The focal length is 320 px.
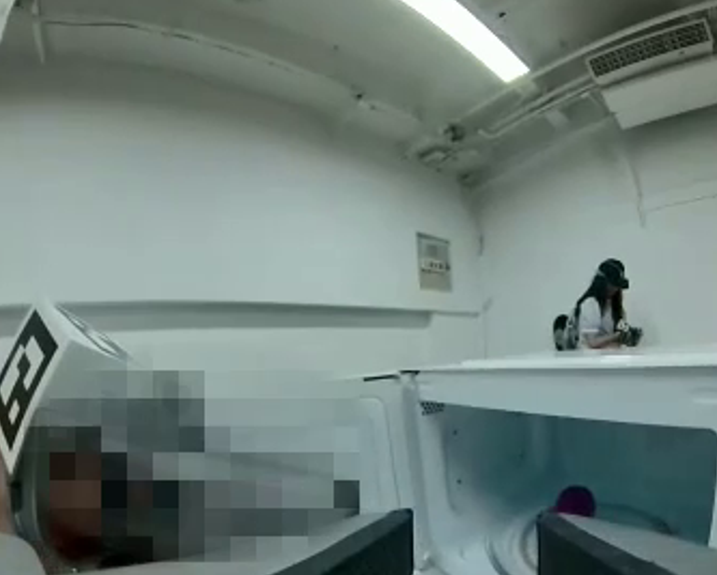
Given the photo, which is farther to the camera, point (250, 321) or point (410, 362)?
point (410, 362)

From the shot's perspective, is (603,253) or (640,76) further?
(603,253)

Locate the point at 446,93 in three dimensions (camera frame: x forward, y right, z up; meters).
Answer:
(2.582, 0.633, 1.663)

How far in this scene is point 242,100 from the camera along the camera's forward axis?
7.985 ft

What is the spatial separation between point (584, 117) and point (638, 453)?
313.6 centimetres

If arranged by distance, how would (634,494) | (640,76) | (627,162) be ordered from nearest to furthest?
(634,494)
(640,76)
(627,162)

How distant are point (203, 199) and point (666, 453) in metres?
2.533

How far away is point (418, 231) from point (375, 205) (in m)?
0.467

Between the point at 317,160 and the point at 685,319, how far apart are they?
120.67 inches

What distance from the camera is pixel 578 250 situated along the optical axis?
236.9 centimetres

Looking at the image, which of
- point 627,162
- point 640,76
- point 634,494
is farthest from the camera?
point 627,162

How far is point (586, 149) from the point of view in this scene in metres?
2.353

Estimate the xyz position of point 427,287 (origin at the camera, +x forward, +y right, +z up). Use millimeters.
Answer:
(2928, 610, 9)

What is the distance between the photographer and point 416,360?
2.777 metres

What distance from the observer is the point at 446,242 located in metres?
3.135

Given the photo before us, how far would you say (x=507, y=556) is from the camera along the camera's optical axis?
0.763 feet

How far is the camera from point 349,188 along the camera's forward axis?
8.963 ft

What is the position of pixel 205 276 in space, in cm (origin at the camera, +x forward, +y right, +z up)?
(213.8, -96.6, 8.7)

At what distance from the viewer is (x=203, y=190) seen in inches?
87.50

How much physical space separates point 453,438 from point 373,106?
8.467 ft

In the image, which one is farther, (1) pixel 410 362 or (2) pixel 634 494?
(1) pixel 410 362

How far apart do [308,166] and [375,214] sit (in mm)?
646

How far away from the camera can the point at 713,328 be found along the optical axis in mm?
1352
